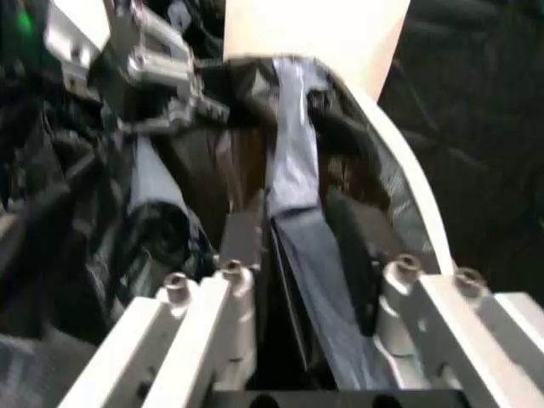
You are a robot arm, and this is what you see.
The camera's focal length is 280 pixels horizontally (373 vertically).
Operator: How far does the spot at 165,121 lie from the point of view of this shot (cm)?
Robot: roughly 19.1 centimetres
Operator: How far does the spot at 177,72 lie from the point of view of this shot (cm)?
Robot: roughly 18.2 centimetres
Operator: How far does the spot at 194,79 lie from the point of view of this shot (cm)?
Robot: roughly 19.5 centimetres
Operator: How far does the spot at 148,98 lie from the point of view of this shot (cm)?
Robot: roughly 17.9 centimetres
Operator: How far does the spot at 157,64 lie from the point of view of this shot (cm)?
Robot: roughly 17.3 centimetres
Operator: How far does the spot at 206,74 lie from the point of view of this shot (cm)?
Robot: roughly 20.6 centimetres
